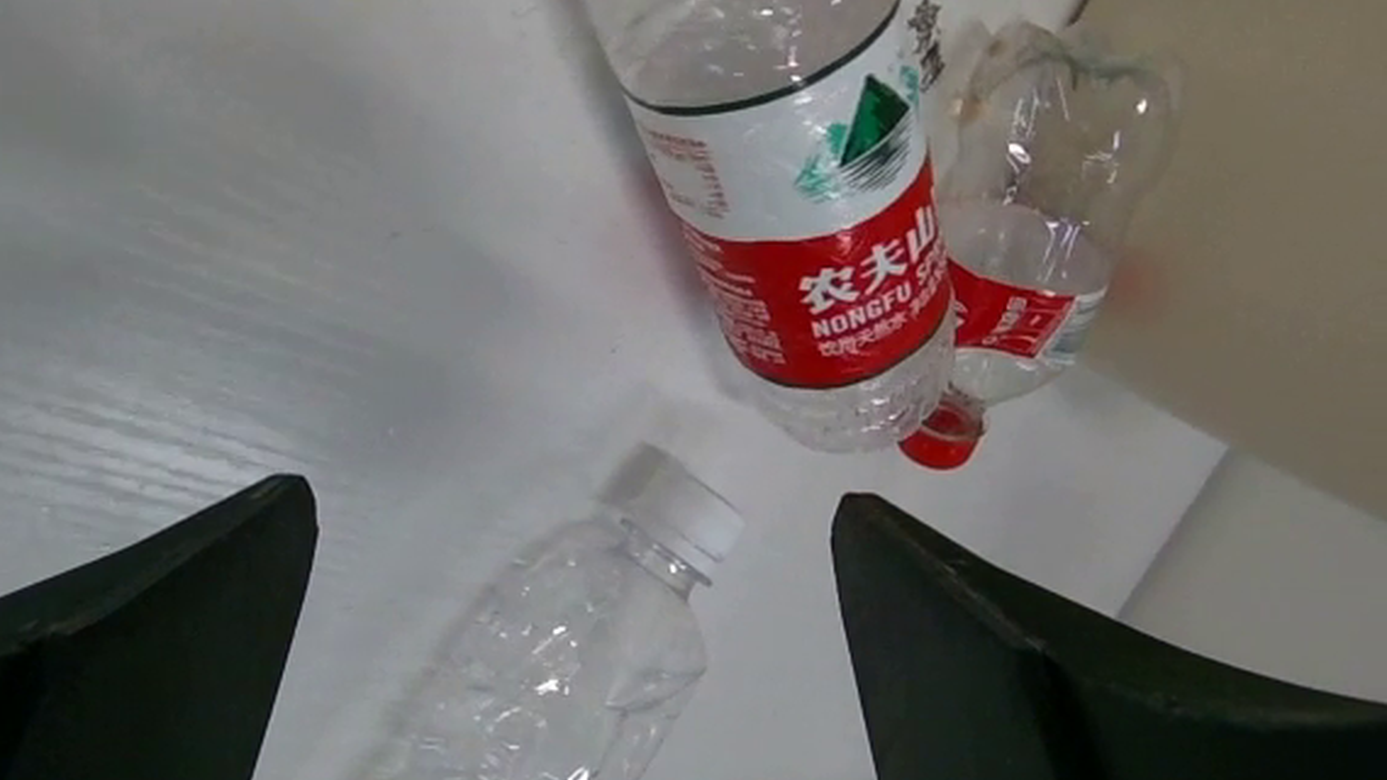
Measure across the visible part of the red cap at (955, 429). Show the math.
Physical span ≈ 3.0 cm
Endpoints: (921, 466), (976, 407)
Span in pixels = sqrt((976 - 921)^2 + (466 - 407)^2) = 81 px
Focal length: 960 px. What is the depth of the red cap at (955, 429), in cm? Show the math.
Distance from the camera = focal length * physical span / span in pixels = 960 * 3.0 / 81 = 35.6 cm
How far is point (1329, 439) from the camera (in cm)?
29.6
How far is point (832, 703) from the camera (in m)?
0.467
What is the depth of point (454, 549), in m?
0.265
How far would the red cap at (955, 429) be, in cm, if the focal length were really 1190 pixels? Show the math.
Distance from the camera = focal length * physical span / span in pixels = 1190 * 3.0 / 81 = 44.1 cm
